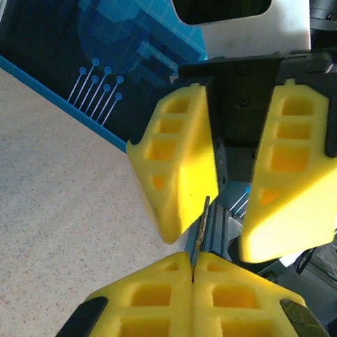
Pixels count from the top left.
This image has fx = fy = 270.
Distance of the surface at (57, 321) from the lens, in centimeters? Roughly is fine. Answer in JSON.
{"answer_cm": 32}
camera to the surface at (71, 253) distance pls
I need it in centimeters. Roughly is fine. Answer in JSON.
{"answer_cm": 40}
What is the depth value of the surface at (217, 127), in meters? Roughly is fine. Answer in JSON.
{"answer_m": 0.14}
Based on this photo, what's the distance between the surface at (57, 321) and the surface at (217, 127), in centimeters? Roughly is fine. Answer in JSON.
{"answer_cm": 31}
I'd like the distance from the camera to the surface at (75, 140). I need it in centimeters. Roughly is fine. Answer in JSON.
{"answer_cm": 62}
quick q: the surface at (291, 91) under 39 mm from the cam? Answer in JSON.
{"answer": false}
